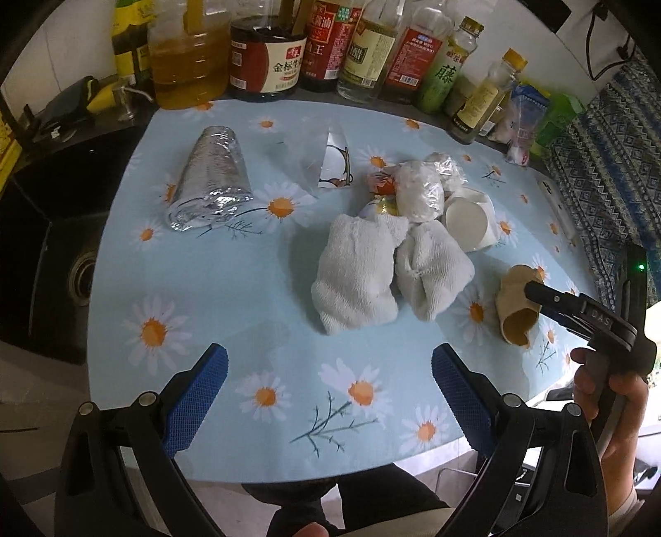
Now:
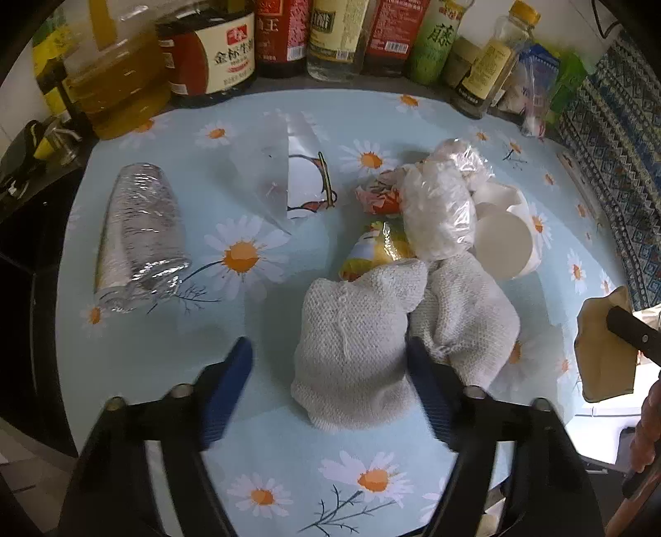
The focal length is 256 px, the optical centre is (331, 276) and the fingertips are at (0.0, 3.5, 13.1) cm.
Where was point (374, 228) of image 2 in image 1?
[376, 198]
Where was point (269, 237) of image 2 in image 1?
[302, 198]
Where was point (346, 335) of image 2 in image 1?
[357, 241]
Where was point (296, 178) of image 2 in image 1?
[328, 160]
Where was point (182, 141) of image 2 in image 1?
[238, 124]
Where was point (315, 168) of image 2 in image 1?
[342, 157]
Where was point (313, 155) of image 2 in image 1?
[342, 148]
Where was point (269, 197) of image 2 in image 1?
[307, 170]
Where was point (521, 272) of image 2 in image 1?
[480, 244]
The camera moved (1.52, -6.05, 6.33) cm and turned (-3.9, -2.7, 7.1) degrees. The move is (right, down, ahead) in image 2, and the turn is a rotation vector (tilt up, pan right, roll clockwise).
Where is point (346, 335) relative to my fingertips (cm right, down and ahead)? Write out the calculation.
Match in image 1: (357, 241)
Lens distortion: small
Without the rotation = (357, 241) rotated by (3.9, 2.7, -7.1) degrees = (364, 219)
Shift in y = 219 − 335 = -116 px
Pixels from centre = 219 − 276 = -57 px
Depth = (focal length × move down − pixels from centre × move ahead) / shift = (256 × (-6.05) − (-57) × 6.33) / (-116) = (-1548.8 − (-360.81)) / (-116) = -1187.99 / (-116) = 10.2 cm
Right of the camera = (x − centre x) × depth / focal length = (346 − 331) × 10.2 / 256 = 0.6 cm
Down from the camera = (y − centre y) × depth / focal length = (335 − 276) × 10.2 / 256 = 2.4 cm
Offset = (right, down, depth) − fingertips = (0.6, 2.4, 10.2) − (0.0, 3.5, 13.1) = (0.6, -1.1, -2.9) cm
Is that point where the fingertips would close? maybe
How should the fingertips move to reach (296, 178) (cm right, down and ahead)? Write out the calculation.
Match in image 1: (328, 160)
Lens distortion: too large to triangulate
Estimated depth ≈ 14.7 cm
Right of the camera ≈ -2.2 cm
Down from the camera ≈ -6.0 cm
Offset = (right, down, depth) − fingertips = (-2.2, -6.0, 14.7) − (0.0, 3.5, 13.1) = (-2.2, -9.5, 1.6) cm
Is that point where the fingertips would close? no
